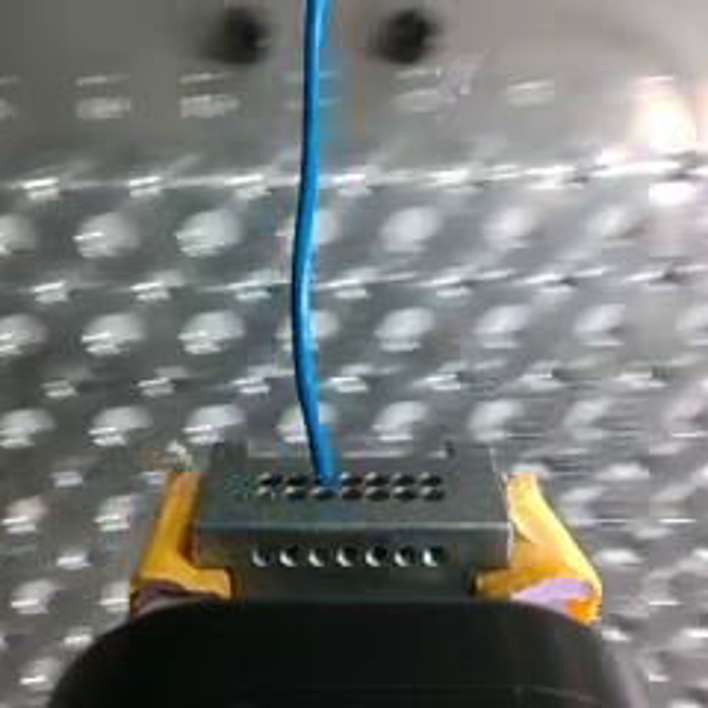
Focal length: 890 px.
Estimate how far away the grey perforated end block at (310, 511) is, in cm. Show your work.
True span ≈ 4.0 cm
Edges: (196, 511), (505, 511)
Span in the image = 505 - 196 = 309 px
Distance from the camera = focal length * true span / span in the image = 890 * 4.0 / 309 = 11.5 cm
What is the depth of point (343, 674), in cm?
7.3
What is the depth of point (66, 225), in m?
0.174
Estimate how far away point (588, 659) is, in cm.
7.6
